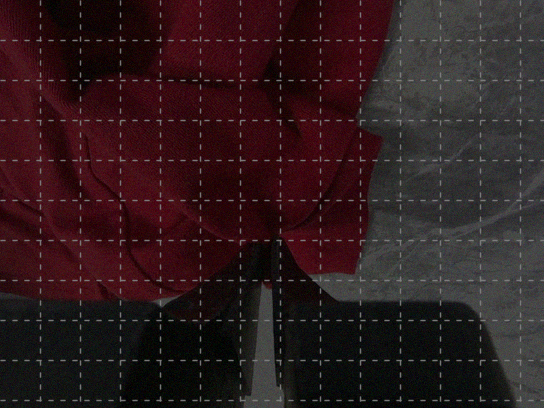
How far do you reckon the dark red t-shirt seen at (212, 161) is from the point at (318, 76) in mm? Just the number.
55
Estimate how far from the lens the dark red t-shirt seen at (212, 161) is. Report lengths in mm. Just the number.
128
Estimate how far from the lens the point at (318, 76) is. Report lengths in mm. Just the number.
135
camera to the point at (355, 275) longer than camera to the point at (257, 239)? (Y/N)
Y
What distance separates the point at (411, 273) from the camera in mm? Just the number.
174
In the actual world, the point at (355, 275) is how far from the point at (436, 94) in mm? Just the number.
102
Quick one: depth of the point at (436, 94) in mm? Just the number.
134
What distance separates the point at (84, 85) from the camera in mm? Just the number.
131
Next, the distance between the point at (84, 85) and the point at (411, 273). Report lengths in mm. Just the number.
174
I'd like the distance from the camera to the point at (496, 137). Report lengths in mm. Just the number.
134
